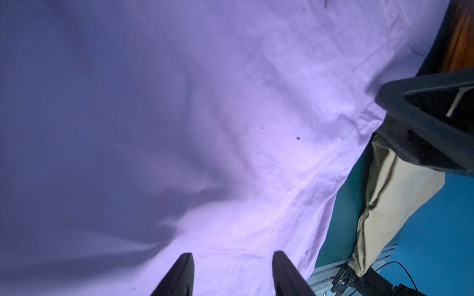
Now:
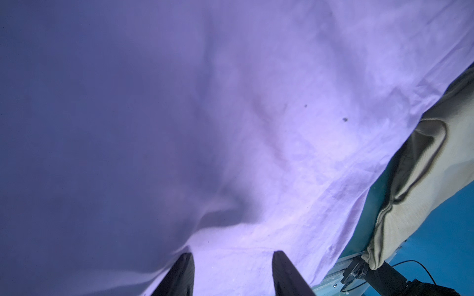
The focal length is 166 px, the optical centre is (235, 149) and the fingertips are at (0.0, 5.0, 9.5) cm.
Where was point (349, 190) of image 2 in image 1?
[316, 197]
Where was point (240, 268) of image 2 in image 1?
[222, 269]
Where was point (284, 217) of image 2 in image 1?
[260, 220]
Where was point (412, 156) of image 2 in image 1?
[377, 165]
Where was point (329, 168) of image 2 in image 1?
[294, 177]
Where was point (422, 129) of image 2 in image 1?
[379, 142]
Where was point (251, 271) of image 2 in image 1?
[233, 272]
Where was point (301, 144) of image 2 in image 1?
[265, 156]
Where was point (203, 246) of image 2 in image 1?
[187, 244]
